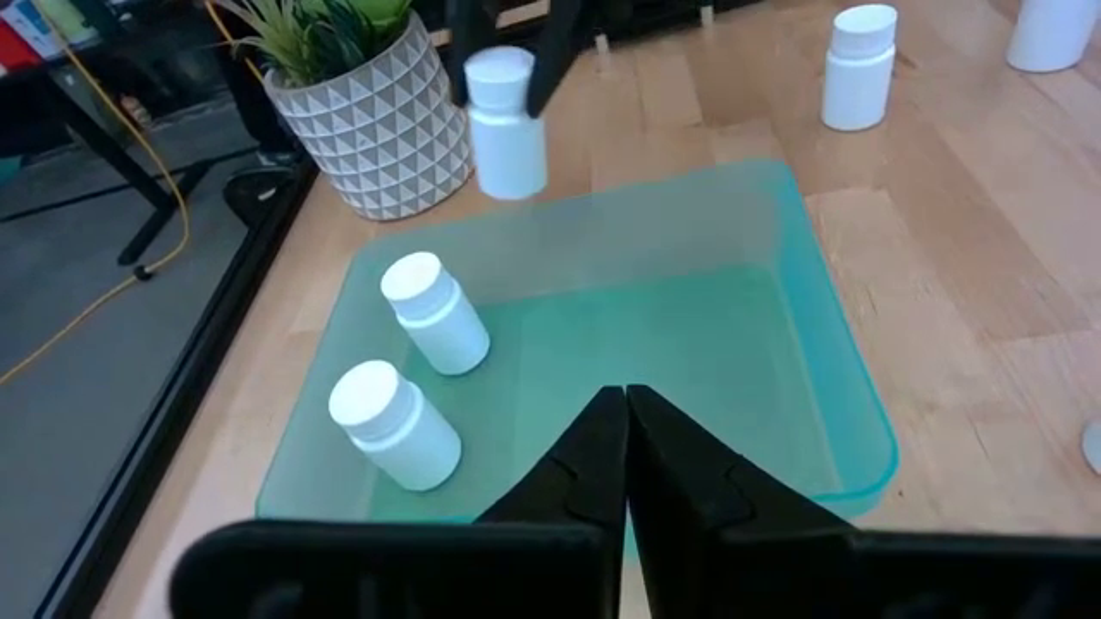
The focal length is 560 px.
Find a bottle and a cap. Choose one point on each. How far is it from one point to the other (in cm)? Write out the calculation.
Bottle: pixel (399, 430), depth ≈ 26.0 cm
Cap: pixel (499, 67), depth ≈ 26.9 cm
Offset in the image plane ≈ 17.9 cm
Depth offset = 26.9 − 26.0 = 0.9 cm
Total distance = √(offset in the image plane² + depth offset²) = √(17.9² + 0.9²) = 17.9 cm
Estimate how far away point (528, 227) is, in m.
0.325
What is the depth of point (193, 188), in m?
2.643
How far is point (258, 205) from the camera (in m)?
0.542
